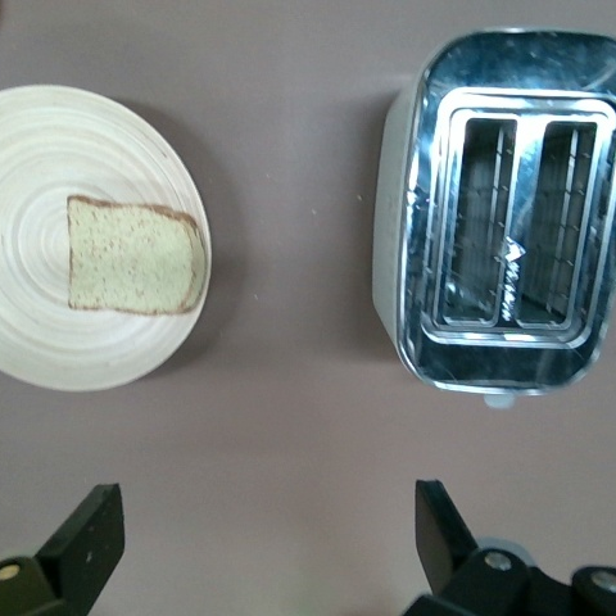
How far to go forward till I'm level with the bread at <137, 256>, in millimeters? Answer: 336
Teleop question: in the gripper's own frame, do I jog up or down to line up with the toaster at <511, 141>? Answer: up
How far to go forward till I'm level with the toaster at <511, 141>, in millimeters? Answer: 182
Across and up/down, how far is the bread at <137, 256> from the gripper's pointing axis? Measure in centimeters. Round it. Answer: 15 to the left / 7 up
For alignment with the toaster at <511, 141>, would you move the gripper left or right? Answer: right
